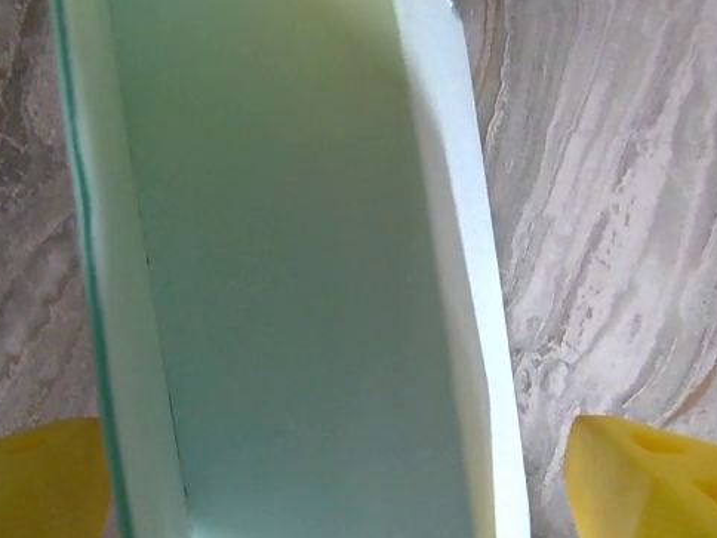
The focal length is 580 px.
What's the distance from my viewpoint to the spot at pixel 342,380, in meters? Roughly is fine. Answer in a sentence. In this image, the depth of the spot at pixel 342,380 is roughly 0.08 metres.
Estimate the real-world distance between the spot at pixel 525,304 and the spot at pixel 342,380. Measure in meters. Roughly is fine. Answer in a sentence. The estimated distance from the spot at pixel 342,380 to the spot at pixel 525,304 is 0.11 metres.
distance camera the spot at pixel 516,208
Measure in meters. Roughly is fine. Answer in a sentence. The distance between the lens and the spot at pixel 516,208 is 0.17 metres.
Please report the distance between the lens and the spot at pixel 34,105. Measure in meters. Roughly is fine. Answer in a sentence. From the lens, the spot at pixel 34,105 is about 0.21 metres away.
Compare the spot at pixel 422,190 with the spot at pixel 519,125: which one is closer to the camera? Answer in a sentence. Of the spot at pixel 422,190 and the spot at pixel 519,125, the shallower in depth is the spot at pixel 422,190.
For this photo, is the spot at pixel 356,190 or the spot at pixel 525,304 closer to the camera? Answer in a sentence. Comparing the spot at pixel 356,190 and the spot at pixel 525,304, the smaller distance from the camera belongs to the spot at pixel 356,190.
